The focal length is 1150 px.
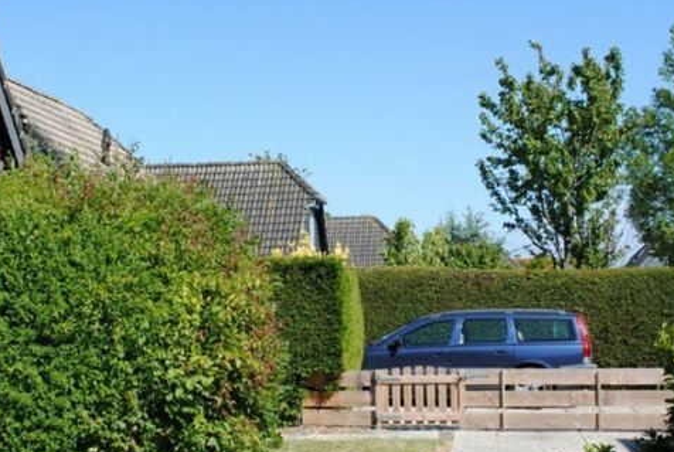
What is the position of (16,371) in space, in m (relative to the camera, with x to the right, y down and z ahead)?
(-2.17, 0.99, 7.68)

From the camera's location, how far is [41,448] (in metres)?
7.63

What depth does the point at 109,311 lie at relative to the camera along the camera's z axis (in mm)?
7960

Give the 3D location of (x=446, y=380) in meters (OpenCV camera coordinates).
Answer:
(1.73, 2.45, 18.38)

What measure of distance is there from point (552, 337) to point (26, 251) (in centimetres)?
1478

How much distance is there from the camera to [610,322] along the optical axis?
25.6 metres

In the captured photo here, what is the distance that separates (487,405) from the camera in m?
18.5

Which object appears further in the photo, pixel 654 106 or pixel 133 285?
pixel 654 106

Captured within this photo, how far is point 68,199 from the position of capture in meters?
8.58

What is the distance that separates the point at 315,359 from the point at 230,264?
920 cm

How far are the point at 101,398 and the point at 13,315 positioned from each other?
2.74 ft

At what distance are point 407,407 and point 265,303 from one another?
9334 millimetres

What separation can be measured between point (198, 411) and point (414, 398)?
10524 millimetres

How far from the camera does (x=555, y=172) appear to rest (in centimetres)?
3118

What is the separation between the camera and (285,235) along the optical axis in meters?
38.2

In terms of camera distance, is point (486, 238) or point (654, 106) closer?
point (654, 106)

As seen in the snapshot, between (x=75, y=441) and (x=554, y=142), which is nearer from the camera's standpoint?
(x=75, y=441)

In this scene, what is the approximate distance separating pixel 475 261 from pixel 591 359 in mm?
23404

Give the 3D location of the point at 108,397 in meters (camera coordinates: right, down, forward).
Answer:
(-1.57, 1.18, 7.82)

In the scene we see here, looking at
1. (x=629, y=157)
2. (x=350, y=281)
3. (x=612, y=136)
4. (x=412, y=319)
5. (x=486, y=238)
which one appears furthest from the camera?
(x=486, y=238)

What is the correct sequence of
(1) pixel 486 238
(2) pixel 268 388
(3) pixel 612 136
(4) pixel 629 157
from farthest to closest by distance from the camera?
1. (1) pixel 486 238
2. (4) pixel 629 157
3. (3) pixel 612 136
4. (2) pixel 268 388

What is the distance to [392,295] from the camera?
85.7 ft

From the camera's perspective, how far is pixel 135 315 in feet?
26.3
